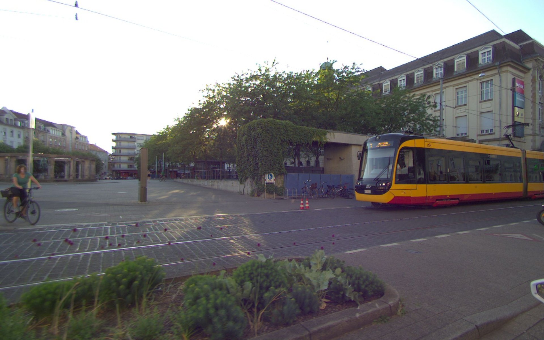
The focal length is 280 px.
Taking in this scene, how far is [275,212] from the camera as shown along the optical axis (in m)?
11.1

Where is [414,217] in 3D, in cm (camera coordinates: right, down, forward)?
(515, 158, 1020)

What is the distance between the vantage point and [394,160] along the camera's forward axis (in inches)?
524

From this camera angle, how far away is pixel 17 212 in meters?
8.71

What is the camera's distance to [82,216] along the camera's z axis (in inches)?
390

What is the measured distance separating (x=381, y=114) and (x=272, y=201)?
22035 mm

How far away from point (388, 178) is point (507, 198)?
41.3 feet

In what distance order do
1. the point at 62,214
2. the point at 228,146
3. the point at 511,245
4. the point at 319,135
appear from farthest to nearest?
the point at 228,146
the point at 319,135
the point at 62,214
the point at 511,245

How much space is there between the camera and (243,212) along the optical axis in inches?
441

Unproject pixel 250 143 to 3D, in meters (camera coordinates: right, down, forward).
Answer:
(-1.62, -1.90, 19.09)

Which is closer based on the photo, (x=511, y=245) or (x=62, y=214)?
(x=511, y=245)

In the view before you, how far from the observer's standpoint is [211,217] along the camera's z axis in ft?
31.7

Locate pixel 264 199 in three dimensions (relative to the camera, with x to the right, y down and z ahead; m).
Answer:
(-0.60, 1.62, 17.43)

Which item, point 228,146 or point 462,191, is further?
point 228,146

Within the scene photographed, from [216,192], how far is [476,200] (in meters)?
16.9

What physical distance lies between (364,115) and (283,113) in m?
7.89

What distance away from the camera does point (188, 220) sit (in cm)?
895

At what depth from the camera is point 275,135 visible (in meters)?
18.5

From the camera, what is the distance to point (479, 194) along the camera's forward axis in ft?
50.4

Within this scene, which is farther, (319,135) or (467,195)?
(319,135)

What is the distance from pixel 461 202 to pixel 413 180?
5696 mm

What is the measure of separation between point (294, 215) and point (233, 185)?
1271cm

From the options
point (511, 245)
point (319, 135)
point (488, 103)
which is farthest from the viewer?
point (488, 103)
